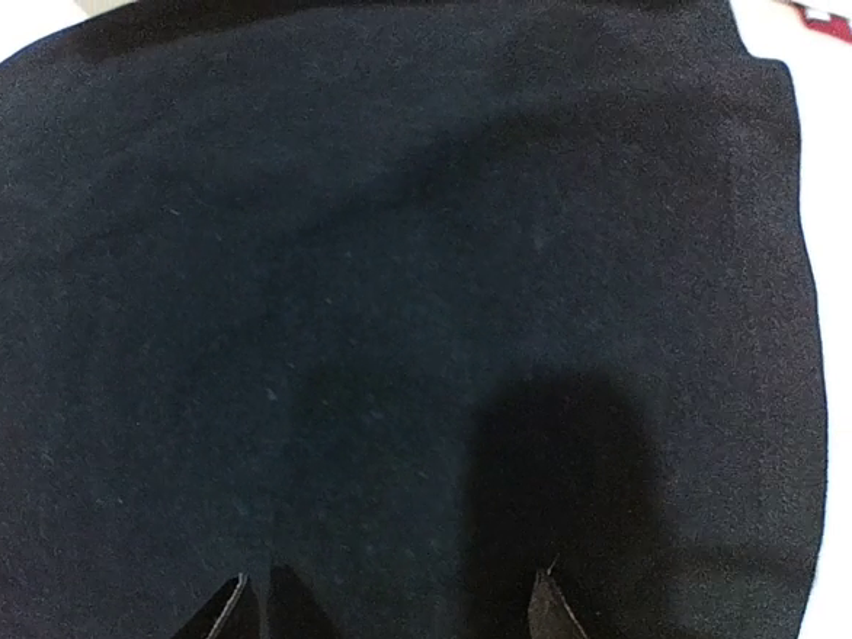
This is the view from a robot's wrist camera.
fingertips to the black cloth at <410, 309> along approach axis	1.5 in
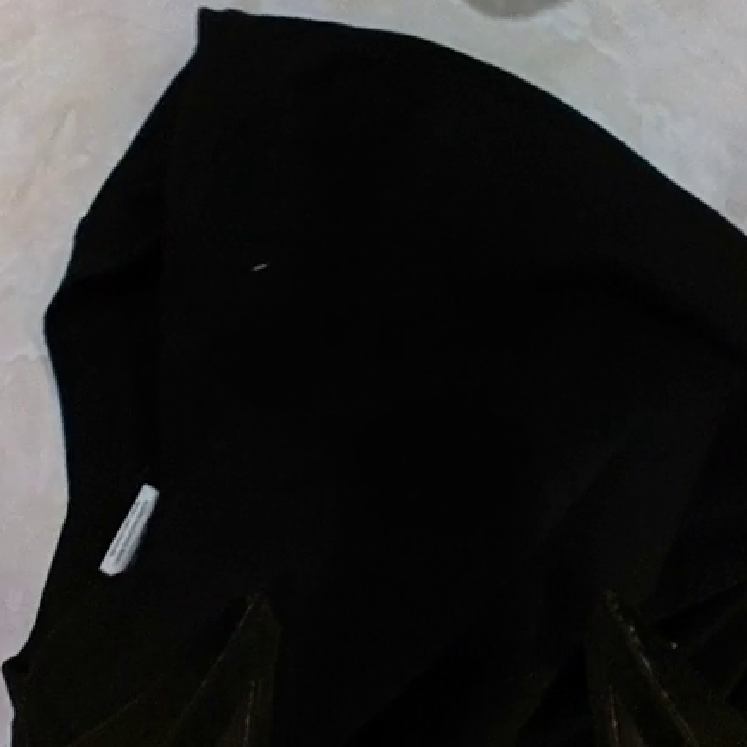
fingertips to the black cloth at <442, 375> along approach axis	2.9 in
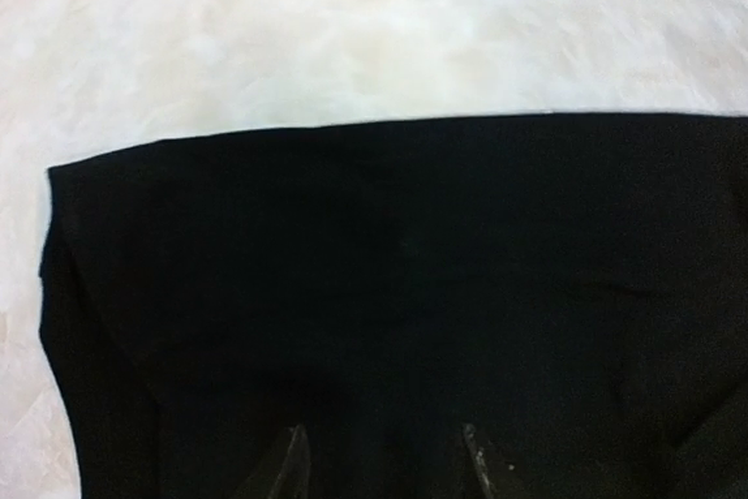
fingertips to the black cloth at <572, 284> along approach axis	4.5 in
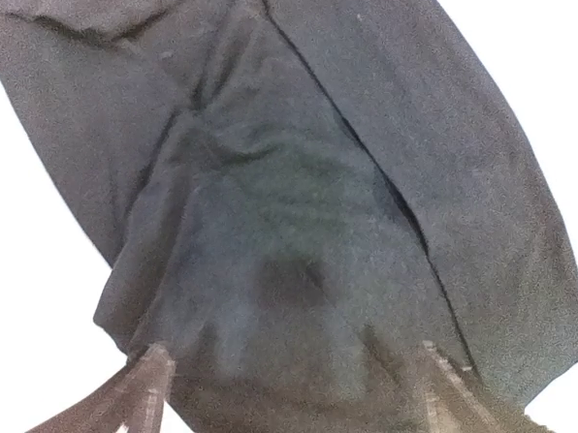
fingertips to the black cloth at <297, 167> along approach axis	4.4 in
